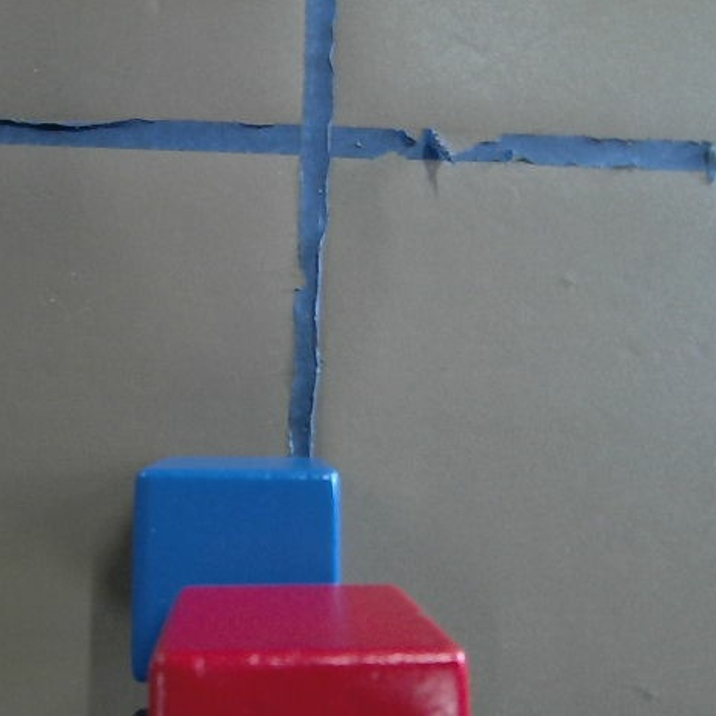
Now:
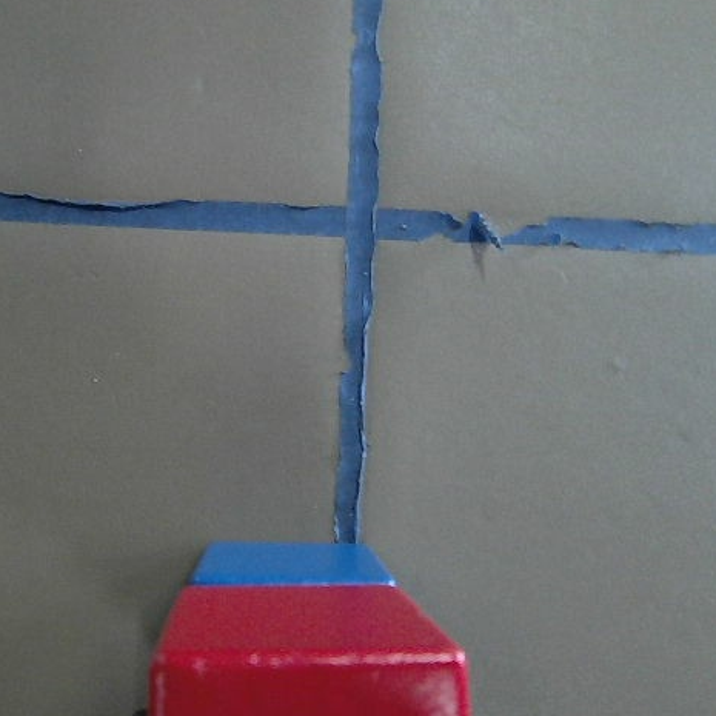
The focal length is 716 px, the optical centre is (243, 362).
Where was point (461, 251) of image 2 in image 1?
[414, 168]
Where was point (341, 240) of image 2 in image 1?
[295, 158]
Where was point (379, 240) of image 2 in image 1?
[334, 158]
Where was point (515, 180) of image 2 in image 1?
[468, 98]
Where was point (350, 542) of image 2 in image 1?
[304, 456]
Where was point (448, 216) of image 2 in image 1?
[402, 133]
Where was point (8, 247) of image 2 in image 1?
out of view
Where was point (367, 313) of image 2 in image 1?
[322, 230]
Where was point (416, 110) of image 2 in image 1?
[370, 28]
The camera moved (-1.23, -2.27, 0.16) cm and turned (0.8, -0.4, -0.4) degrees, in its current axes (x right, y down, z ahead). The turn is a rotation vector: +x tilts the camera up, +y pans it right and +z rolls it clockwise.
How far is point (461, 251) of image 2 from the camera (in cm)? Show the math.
Same point in image 1: (414, 168)
Lens distortion: small
Without the rotation = (414, 168) rotated by (-0.8, 0.4, 0.4) degrees = (420, 180)
Shift in y = 180 - 251 = -71 px
Pixels from centre = 180 - 362 = -182 px
Depth = (focal length * move down - pixels from centre * move ahead) / shift = (716 * (-2.27) - (-182) * 0.16) / (-71) = (-1625.32 - (-29.12)) / (-71) = -1596.2 / (-71) = 22.5 cm
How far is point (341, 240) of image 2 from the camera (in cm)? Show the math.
Same point in image 1: (295, 158)
Lens distortion: small
Without the rotation = (295, 158) rotated by (-0.8, 0.4, 0.4) degrees = (301, 169)
Shift in y = 169 - 240 = -71 px
Pixels from centre = 169 - 362 = -193 px
Depth = (focal length * move down - pixels from centre * move ahead) / shift = (716 * (-2.27) - (-193) * 0.16) / (-71) = (-1625.32 - (-30.88)) / (-71) = -1594.44 / (-71) = 22.5 cm
